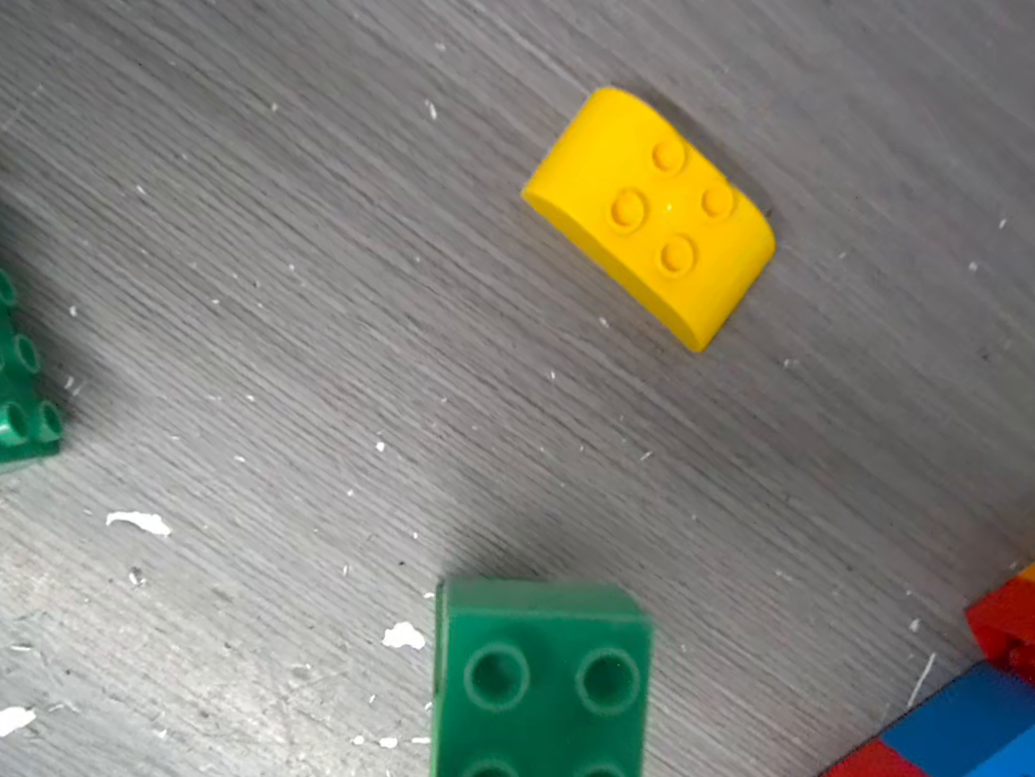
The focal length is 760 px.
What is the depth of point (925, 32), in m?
0.207
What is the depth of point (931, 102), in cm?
20.9
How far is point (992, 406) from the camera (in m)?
0.217
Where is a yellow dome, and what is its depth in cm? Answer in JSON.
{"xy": [652, 215], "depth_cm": 18.4}
